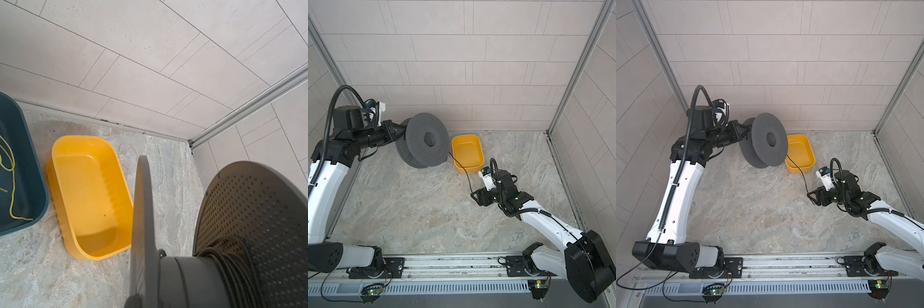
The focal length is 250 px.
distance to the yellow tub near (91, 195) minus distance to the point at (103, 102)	-10.3cm.
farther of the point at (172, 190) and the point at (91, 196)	The point at (172, 190).
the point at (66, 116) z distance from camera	63.0cm.
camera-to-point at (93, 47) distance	51.0cm.
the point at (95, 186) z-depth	58.4cm.
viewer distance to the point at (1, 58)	46.5cm.
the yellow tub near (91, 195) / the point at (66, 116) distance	20.8cm.
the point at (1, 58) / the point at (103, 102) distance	25.6cm.
